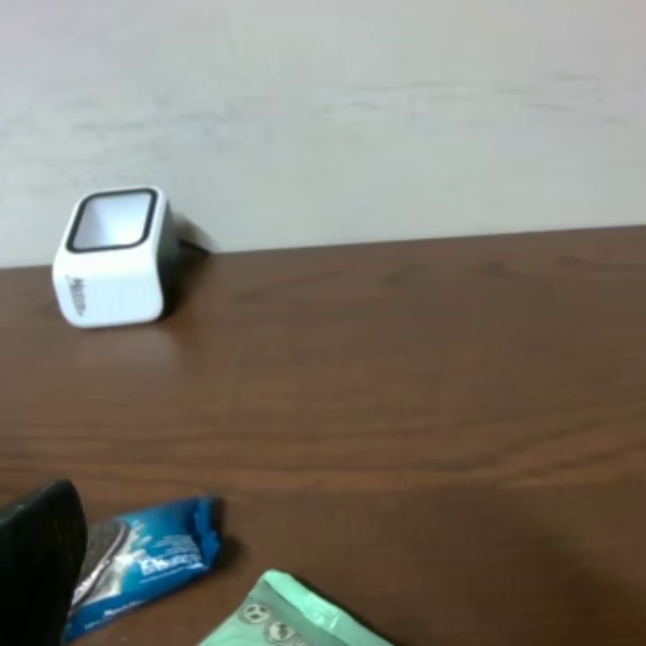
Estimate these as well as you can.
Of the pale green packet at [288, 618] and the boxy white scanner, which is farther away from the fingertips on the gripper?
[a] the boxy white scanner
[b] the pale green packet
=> [a] the boxy white scanner
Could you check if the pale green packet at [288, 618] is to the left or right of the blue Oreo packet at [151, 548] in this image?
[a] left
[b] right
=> [b] right
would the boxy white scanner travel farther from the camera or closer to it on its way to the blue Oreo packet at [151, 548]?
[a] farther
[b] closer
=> [b] closer
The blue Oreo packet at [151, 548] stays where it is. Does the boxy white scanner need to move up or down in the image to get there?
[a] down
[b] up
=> [a] down
